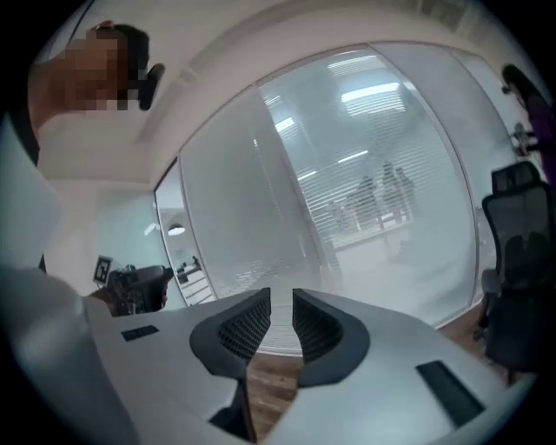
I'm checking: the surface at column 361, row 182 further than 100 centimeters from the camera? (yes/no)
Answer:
no
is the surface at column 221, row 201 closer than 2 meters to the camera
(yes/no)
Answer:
yes
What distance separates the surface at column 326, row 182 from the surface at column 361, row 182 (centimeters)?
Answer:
18.7 centimeters
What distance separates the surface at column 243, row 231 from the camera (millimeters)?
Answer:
899 millimeters
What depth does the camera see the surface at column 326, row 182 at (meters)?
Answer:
0.669 meters
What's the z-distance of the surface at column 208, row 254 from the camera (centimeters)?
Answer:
106.4 centimeters
